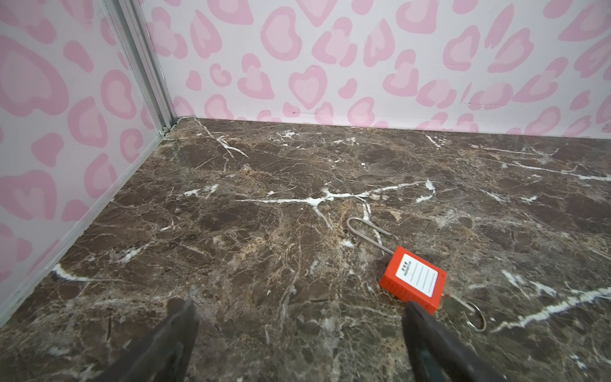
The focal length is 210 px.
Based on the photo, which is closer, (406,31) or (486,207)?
(486,207)

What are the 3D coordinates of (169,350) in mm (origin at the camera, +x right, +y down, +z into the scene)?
(-45, 53, 75)

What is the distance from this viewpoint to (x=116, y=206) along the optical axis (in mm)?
263

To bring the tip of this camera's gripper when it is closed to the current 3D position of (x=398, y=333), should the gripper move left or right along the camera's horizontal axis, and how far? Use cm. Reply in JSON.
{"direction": "right", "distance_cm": 8.6}

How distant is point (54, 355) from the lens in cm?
16.1

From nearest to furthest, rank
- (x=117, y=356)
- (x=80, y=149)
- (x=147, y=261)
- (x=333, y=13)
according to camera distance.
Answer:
(x=117, y=356) < (x=147, y=261) < (x=80, y=149) < (x=333, y=13)

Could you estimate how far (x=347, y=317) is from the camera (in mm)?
186

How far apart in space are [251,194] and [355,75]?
0.293 meters

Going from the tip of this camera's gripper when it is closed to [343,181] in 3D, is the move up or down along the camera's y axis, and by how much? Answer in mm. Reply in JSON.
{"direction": "up", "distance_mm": 64}

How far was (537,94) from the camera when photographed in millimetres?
412

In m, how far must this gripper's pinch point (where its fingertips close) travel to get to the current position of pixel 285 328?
0.103

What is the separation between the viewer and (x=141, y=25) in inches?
13.79

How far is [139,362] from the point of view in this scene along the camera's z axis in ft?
0.207

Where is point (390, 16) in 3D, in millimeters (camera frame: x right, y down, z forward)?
(152, -264, 345)

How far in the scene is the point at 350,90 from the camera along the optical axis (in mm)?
417

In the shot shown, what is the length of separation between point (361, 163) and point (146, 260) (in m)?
0.301

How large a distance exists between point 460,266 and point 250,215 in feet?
0.770

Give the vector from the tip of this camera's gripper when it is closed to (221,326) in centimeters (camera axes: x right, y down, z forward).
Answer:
(-6.2, 5.5, 8.5)

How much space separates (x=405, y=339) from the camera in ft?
0.304

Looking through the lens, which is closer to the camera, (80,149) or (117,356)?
(117,356)

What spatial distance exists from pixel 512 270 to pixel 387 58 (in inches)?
13.55

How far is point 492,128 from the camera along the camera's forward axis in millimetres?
438

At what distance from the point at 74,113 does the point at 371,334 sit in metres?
0.431

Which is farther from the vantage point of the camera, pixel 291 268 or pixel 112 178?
pixel 112 178

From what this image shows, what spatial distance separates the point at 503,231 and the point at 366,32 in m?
0.339

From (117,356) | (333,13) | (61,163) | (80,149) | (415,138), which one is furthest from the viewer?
(415,138)

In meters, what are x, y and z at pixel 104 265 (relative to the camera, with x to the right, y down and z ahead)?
(-0.190, 0.069, 0.211)
